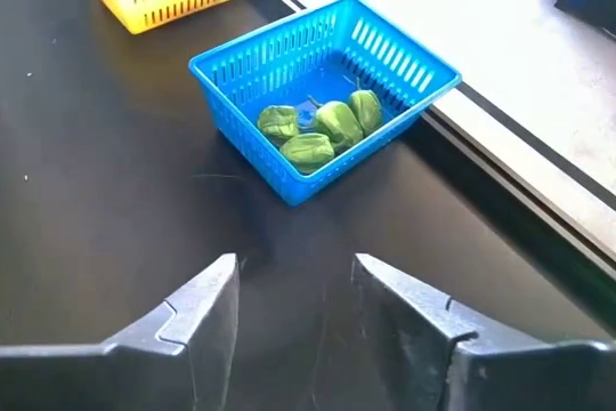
Q: How far are the tips of the gripper jaws from the blue basket seen at [323, 79]?
A: It measures 9 inches.
